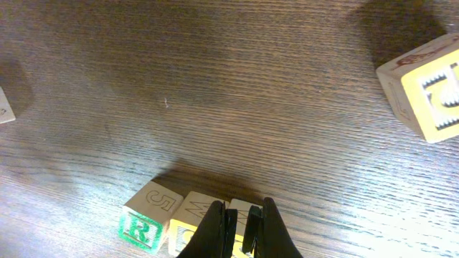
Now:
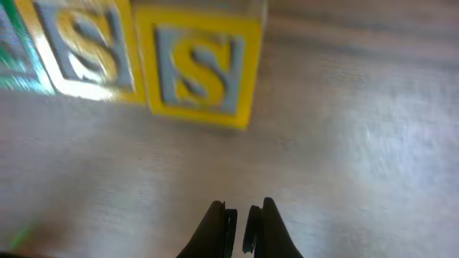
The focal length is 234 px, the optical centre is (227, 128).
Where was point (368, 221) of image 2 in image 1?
out of view
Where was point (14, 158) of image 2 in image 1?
out of view
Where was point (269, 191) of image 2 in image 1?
out of view
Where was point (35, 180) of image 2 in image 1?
out of view
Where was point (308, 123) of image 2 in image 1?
out of view
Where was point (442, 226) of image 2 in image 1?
out of view
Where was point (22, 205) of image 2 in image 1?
out of view
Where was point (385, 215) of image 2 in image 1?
out of view
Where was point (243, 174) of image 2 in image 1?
out of view
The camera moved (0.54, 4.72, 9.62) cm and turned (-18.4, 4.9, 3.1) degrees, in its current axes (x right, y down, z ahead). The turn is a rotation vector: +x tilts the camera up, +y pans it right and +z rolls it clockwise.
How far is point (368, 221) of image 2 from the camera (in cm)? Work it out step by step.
In image 1: out of view, so can't triangulate
Depth by eye ≈ 13.4 cm
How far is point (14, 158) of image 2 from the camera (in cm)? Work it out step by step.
In image 1: out of view, so can't triangulate
Depth by eye ≈ 15.6 cm
